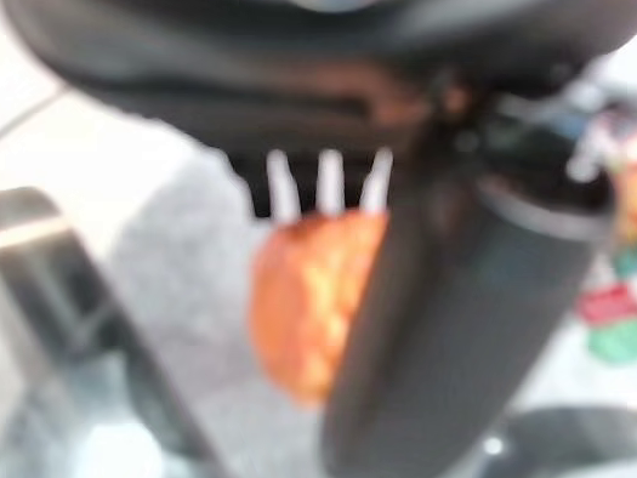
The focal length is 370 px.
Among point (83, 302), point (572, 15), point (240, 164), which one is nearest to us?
point (572, 15)

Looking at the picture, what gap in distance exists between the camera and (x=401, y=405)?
0.061 meters

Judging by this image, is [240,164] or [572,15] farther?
[240,164]

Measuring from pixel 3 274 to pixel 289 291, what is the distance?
0.115 m

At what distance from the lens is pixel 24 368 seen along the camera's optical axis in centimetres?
13.9

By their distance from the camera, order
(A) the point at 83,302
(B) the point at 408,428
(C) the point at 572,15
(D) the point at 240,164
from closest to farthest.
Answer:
1. (C) the point at 572,15
2. (B) the point at 408,428
3. (D) the point at 240,164
4. (A) the point at 83,302

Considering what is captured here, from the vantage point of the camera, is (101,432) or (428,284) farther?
(101,432)

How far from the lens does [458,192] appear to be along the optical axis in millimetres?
47

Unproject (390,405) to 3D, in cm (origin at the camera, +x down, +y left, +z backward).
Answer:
(2.9, -1.2, -6.2)

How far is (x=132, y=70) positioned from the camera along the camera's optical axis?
0.162ft

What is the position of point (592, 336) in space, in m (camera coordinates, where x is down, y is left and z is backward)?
(0.089, -0.250, -0.321)

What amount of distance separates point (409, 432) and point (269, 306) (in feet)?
0.230

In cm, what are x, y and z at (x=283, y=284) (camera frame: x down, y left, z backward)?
(1.5, 1.2, -12.1)

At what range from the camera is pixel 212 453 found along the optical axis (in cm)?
15.6

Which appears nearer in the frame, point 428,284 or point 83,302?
point 428,284

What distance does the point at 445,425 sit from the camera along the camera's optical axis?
0.200 ft

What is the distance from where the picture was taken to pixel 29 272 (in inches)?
5.90

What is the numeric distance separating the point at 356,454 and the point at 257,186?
95mm

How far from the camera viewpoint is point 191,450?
15.3 cm

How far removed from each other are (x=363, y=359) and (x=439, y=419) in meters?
0.016

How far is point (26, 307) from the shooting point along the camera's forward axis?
14.6 centimetres

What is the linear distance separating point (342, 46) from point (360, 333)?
0.043 metres

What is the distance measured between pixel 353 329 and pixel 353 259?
2.19 inches
